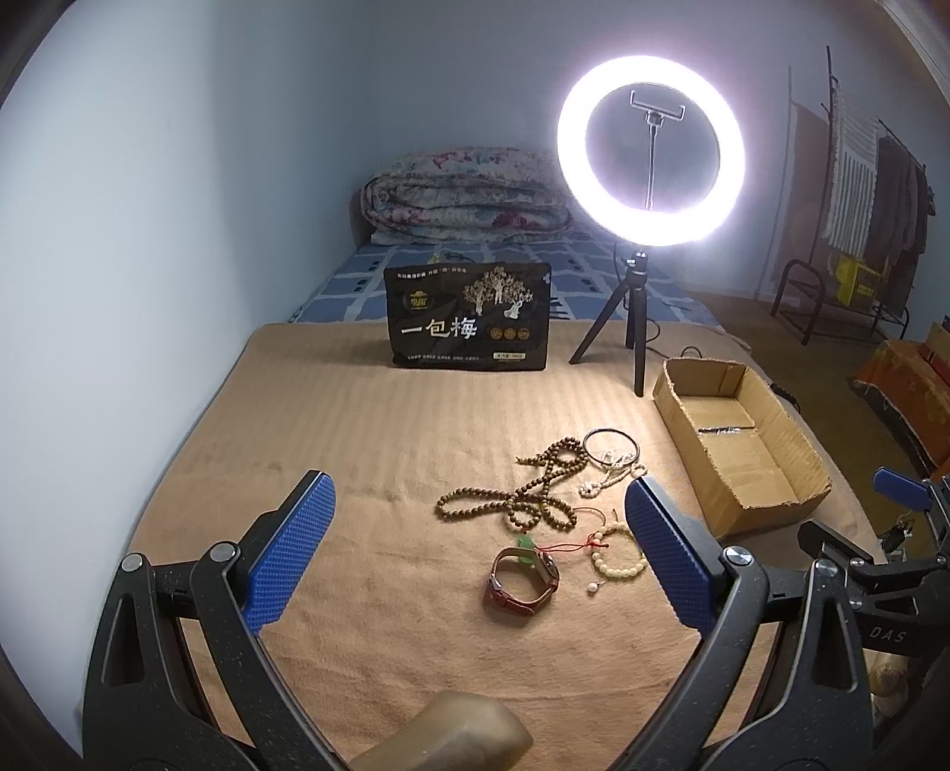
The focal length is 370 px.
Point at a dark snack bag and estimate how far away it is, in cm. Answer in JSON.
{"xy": [453, 316], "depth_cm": 52.9}
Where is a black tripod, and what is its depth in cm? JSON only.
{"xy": [631, 287], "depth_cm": 47.9}
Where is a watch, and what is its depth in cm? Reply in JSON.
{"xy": [542, 563], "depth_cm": 28.0}
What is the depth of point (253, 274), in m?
0.59
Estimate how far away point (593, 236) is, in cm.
134.1
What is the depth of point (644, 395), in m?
0.50
